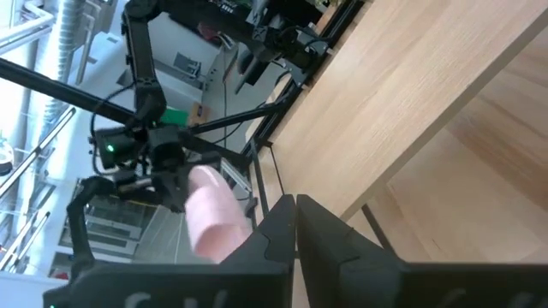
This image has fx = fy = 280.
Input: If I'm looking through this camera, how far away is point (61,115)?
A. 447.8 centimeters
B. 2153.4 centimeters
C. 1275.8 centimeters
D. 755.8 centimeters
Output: A.
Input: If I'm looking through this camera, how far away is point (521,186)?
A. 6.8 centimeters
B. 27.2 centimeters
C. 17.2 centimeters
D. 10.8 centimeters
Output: B.
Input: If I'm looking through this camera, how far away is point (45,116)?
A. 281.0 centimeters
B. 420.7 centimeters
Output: B.
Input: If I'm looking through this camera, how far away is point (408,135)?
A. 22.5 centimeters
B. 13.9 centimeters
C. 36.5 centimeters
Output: A.
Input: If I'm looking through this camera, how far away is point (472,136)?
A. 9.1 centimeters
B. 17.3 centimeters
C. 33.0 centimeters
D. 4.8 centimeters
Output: C.
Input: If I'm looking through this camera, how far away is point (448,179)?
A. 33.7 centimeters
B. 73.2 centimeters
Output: A.
